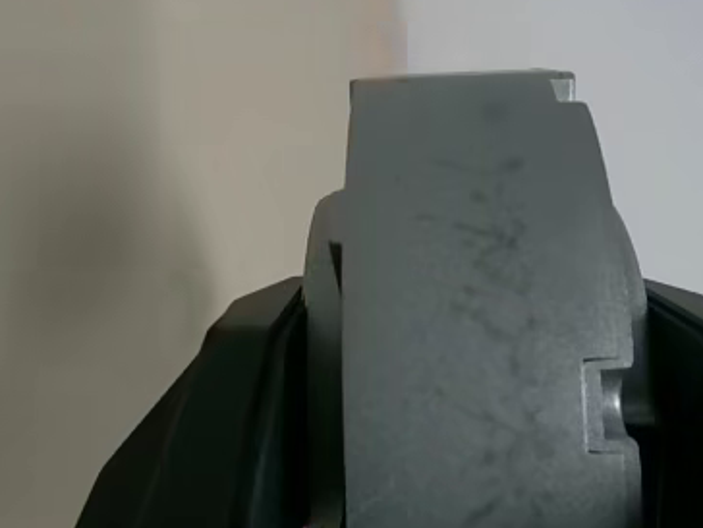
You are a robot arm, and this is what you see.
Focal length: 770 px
how far away is point (217, 356) from the camera in this shot
Answer in cm. Digits only.
=> 7.4
Taking depth into account, what's the distance between point (369, 385) and point (582, 445) in cm? Digits only.
=> 2.0
What distance separates point (582, 445) from the camera in cm? Digits only.
=> 6.8
Where along the depth axis is point (369, 385), counting from the camera in cm? Digits only.
=> 6.9
I need the actual distance from point (267, 457) to point (622, 380), not the on-screen one. Answer in cm. Digits only.
=> 3.5
What is the distance between the camera and point (286, 347) in cm? Digits only.
=> 7.7
